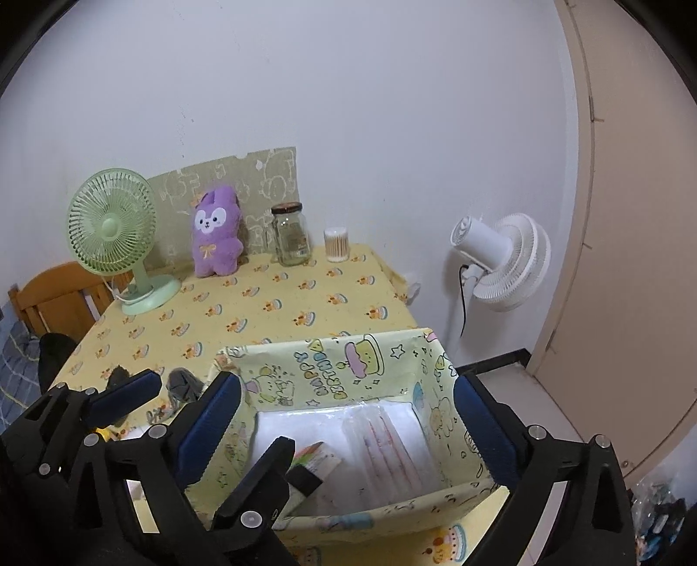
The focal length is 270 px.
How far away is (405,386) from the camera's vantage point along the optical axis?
25.4cm

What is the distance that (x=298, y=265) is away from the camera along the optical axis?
617 millimetres

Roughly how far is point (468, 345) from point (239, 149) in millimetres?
1087

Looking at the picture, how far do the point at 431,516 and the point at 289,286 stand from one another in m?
0.48

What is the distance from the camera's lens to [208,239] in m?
0.56

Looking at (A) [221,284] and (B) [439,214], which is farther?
(B) [439,214]

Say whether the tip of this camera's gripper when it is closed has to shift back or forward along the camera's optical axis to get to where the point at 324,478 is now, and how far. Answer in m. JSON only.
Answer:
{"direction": "forward", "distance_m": 0.034}

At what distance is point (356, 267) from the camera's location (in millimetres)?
589

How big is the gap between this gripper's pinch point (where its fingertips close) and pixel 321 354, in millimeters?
102

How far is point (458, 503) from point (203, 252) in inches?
25.68

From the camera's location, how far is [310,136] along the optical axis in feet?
1.90

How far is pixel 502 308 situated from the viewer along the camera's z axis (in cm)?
63.0

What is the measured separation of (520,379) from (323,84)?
147.3 centimetres

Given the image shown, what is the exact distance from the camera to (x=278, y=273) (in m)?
0.59

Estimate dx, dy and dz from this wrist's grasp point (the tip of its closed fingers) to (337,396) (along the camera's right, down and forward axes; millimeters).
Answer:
(-10, 57, 121)

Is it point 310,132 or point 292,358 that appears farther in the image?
point 310,132

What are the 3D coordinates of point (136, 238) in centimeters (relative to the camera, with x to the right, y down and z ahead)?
(-41.7, -12.2, 40.2)

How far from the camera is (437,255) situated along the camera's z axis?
80.5 centimetres

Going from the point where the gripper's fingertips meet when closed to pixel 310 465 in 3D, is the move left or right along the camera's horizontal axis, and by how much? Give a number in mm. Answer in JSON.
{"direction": "left", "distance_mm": 27}

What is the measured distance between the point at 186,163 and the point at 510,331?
1.37 metres

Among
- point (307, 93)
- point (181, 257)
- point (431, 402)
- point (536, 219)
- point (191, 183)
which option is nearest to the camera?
point (431, 402)

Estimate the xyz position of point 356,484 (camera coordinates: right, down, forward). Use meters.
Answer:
(0.008, 0.157, 0.189)

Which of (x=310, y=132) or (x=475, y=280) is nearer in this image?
(x=310, y=132)

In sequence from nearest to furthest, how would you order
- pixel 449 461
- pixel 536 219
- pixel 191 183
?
pixel 449 461
pixel 191 183
pixel 536 219

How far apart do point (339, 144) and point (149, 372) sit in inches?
25.79

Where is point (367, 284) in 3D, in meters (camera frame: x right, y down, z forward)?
(0.040, -0.030, 0.517)

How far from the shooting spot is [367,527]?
0.321 ft
